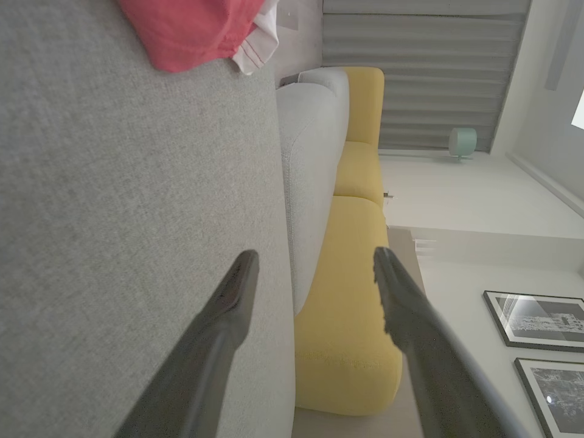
Depth estimate for pixel (462, 212), please. Use meters.
Estimated at 2.23m.
quick q: pixel (145, 268) under 0.1m from the cam? (yes/no)
No
Estimate depth: pixel (549, 89). Use meters.
Somewhere near 2.86m.
How far back from the lens is pixel (24, 338), in meters?
Estimated at 0.10m.
If I'm looking through this camera, how far away is pixel (504, 133), in meters?
About 3.35m from the camera.
